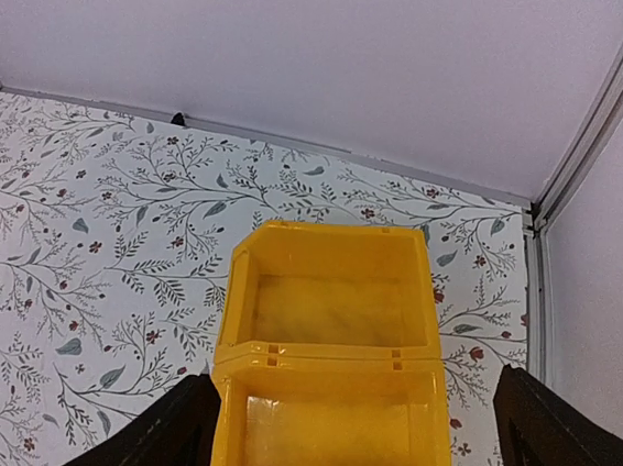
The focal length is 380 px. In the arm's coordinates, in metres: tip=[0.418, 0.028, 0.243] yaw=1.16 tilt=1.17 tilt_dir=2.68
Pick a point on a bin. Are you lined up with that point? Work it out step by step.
Bin: at (331, 367)
Spot straight below the gripper: (325, 451)
Offset right in the image ~ 0.002 m
Offset up in the image ~ 0.054 m
Image right, in the arm's axes = (cos(yaw), sin(yaw)) = (cos(1.16), sin(1.16)) = (0.399, 0.917)
Image up, in the arm's axes = (-sin(yaw), cos(yaw)) = (-0.917, 0.399)
Move = offset right * image right + offset up * image up = 0.002 * (0.399, 0.917) + 0.054 * (-0.917, 0.399) = (-0.049, 0.023) m
Goal = tip + move = (0.418, 0.028) + (-0.049, 0.023) = (0.369, 0.051) m
Length of the move = sqrt((-0.049)**2 + 0.023**2) = 0.054 m
Lined up (within 0.02 m)? 0.054 >= 0.02, so no
